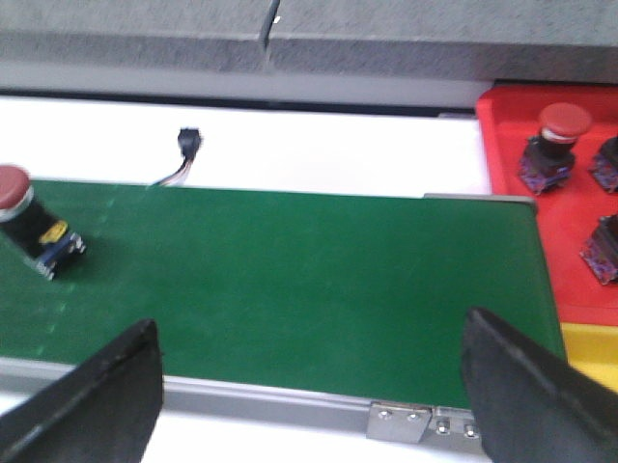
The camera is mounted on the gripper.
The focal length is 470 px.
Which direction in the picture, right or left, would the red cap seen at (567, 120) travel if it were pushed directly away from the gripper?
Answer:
right
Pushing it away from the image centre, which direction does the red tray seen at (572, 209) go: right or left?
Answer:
right
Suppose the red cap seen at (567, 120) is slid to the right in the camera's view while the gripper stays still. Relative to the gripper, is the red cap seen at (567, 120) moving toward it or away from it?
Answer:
away from it
